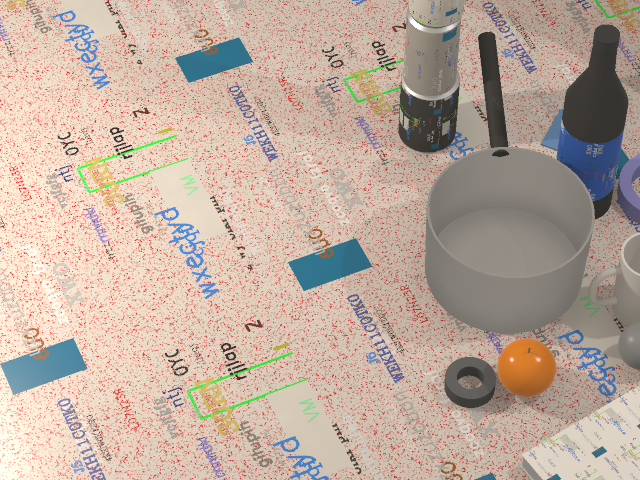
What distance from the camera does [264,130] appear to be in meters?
2.808

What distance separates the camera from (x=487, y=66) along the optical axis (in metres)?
2.696

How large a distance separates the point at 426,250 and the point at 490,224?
124 mm

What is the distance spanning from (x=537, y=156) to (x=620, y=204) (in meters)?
0.159

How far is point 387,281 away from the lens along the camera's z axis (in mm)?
2659

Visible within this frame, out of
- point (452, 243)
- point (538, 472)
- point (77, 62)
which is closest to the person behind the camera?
point (538, 472)

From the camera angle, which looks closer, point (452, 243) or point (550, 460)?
point (550, 460)

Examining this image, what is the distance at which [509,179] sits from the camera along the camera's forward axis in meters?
2.683

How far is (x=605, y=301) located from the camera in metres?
2.606

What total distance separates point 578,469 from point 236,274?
0.494m

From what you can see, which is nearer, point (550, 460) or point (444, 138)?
point (550, 460)

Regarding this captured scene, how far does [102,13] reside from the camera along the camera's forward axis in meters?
2.935

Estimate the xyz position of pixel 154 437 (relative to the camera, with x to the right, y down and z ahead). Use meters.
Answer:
(-0.192, 0.229, 2.519)

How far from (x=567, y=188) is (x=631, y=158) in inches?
5.86

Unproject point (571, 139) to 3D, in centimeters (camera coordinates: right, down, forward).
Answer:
(30.3, -12.1, 261.2)

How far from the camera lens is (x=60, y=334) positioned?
2.608m

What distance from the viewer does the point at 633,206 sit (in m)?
2.704
